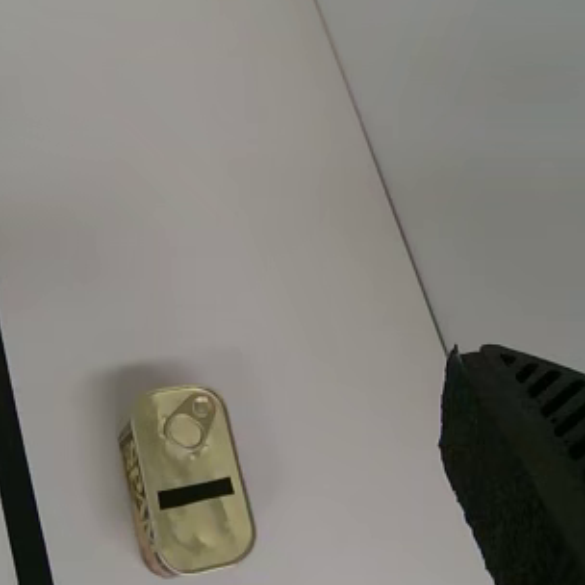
(1) Does the tin near (x=176, y=441) have a width smaller than 9 cm? Return JSON.
Solution: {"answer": true}
(2) Which way along the image's horizontal axis does the tin near (x=176, y=441) need to go to meet the black strip near (x=27, y=541)? Reply with left or right. Return JSON.
Solution: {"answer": "left"}
(3) Take the black strip near (x=27, y=541) as the reference point: in the frame, is the tin near (x=176, y=441) up or down from it? Return JSON.
Solution: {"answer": "up"}
